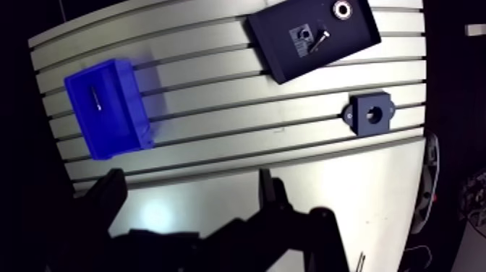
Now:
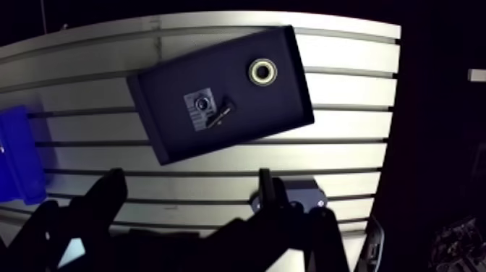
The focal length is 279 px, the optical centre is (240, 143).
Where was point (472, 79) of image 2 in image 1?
[469, 34]
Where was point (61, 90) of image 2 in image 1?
[175, 37]
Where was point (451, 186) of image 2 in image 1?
[468, 136]
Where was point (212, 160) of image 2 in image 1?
[312, 81]
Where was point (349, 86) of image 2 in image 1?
[395, 19]
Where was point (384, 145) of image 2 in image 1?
[424, 62]
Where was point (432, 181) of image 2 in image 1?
[451, 133]
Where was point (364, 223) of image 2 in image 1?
[421, 129]
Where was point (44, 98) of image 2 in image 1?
[153, 48]
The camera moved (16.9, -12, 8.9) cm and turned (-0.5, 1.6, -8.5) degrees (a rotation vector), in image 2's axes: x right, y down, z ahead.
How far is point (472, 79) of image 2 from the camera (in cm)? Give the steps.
Same point in image 1: (469, 34)
Lens distortion: too large to triangulate
Depth ≈ 123.0 cm
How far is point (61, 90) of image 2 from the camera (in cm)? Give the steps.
Same point in image 1: (175, 37)
Lens distortion: too large to triangulate
Depth ≈ 34.2 cm
